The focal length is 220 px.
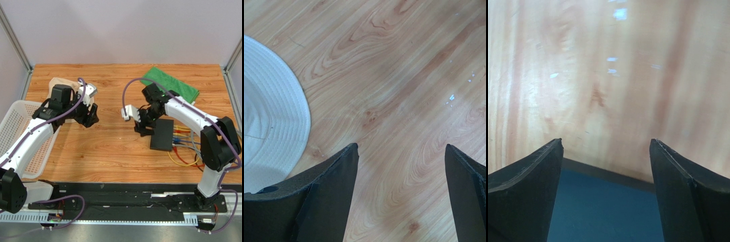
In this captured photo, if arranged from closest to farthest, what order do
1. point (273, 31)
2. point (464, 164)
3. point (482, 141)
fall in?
point (464, 164) → point (482, 141) → point (273, 31)

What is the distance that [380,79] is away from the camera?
32.0 cm

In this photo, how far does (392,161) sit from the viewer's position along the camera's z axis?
0.31 metres

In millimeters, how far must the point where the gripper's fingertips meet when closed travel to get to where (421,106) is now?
182

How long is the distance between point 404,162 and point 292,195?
260mm

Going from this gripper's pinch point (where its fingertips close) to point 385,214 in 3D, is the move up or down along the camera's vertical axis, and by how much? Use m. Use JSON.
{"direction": "down", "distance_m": 0.115}

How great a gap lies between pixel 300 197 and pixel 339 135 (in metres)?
0.25

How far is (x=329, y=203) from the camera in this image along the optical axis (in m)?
0.10

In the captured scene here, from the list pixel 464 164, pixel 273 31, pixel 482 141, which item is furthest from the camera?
pixel 273 31

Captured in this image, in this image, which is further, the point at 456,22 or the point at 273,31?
the point at 273,31

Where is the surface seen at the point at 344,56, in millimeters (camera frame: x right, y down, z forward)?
(-28, -94, 326)

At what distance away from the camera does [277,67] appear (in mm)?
326

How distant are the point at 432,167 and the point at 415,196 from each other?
4.9 centimetres

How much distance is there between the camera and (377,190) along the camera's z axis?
0.31 metres

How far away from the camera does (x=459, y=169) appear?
104 mm

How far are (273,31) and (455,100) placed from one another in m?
0.28

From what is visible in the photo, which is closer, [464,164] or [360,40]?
[464,164]

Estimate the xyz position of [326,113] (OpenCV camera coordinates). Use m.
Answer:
(-0.052, -0.011, 0.324)

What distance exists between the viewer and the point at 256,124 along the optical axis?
265mm

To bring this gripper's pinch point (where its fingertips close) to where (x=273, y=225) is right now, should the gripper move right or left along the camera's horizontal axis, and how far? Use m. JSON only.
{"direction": "left", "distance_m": 0.047}

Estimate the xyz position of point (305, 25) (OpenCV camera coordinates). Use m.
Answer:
(-0.084, -0.138, 0.333)

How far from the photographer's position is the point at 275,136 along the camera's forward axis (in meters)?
0.29

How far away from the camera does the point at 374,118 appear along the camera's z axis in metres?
0.32

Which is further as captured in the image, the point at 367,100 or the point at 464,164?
the point at 367,100

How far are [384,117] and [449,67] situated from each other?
12.3 centimetres

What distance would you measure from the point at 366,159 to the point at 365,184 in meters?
0.04

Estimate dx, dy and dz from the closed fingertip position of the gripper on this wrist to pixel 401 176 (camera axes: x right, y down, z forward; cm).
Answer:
(2.8, 6.1, 16.5)
